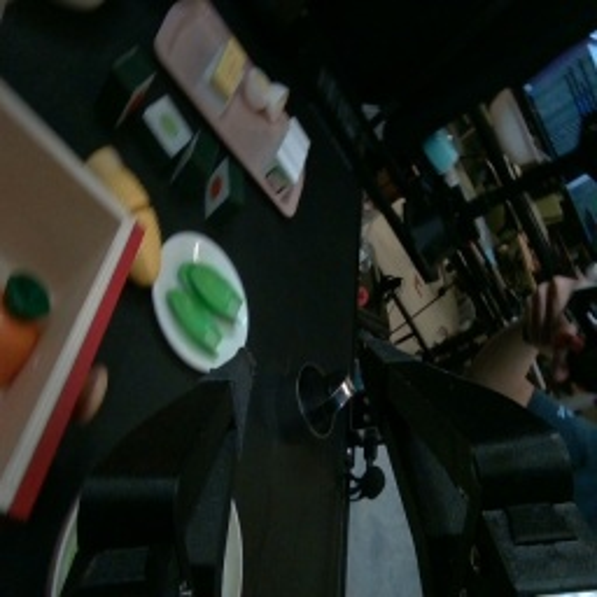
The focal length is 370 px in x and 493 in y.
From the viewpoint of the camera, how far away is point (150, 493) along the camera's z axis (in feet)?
0.23

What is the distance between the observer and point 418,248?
775mm

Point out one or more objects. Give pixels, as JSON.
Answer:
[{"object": "small white plate", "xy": [169, 334]}, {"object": "green husk", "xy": [194, 322]}]

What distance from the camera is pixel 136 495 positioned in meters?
0.07

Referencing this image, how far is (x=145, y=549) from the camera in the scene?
0.07 meters

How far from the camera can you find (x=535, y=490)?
7.1 centimetres

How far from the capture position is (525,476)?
7.1cm

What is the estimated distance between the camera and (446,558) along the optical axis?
9.8 centimetres

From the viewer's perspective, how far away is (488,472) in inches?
2.80
